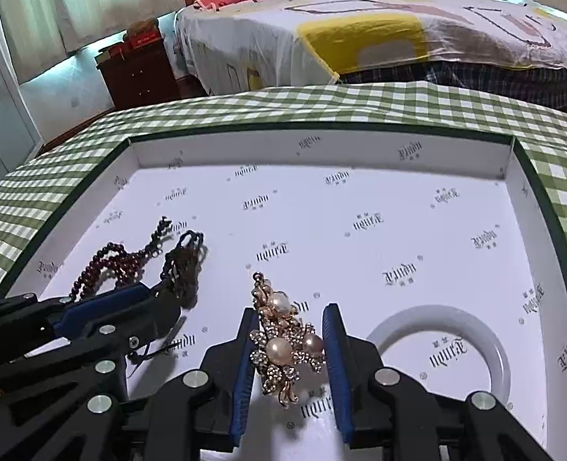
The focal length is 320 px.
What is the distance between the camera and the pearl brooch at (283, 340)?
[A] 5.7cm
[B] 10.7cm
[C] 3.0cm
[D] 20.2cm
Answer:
B
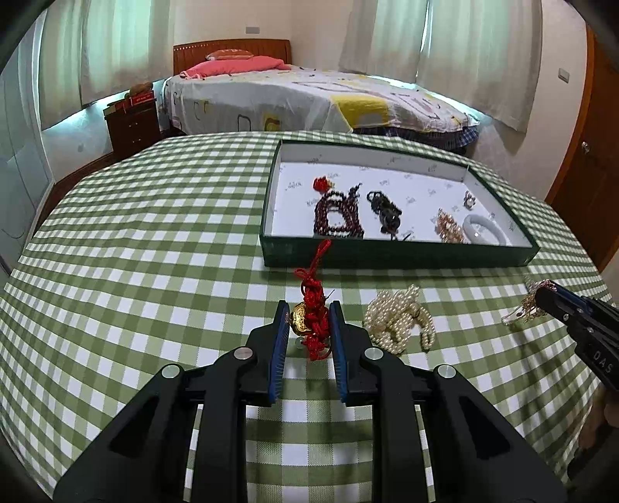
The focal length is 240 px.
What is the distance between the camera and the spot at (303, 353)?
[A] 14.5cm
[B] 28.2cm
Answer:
A
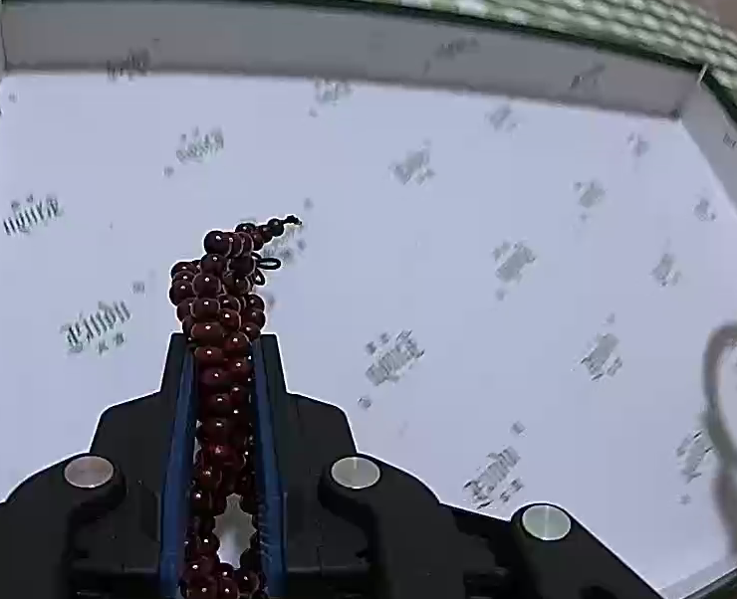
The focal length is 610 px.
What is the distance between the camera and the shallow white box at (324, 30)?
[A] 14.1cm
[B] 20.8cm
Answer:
B
